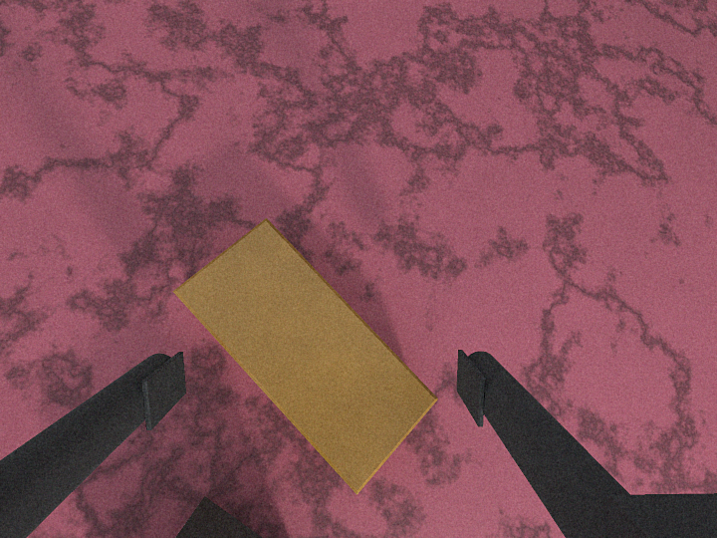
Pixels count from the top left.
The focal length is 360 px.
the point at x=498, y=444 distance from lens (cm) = 15.1
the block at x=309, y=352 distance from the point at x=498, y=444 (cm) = 9.4
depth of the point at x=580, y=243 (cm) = 18.3
